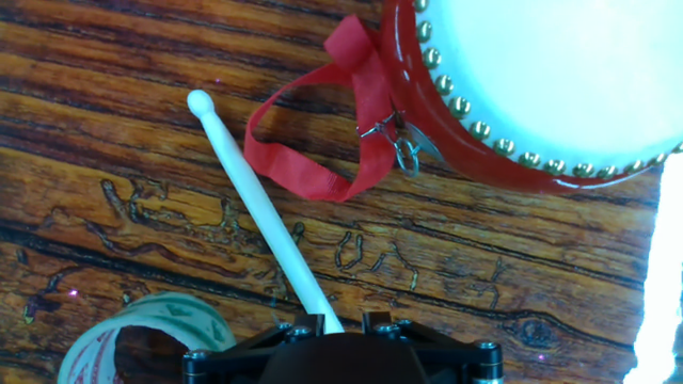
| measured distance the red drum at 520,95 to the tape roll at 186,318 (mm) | 216 |
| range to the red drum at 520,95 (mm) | 215 |
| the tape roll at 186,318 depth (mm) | 282 |
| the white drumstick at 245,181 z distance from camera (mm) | 315 |
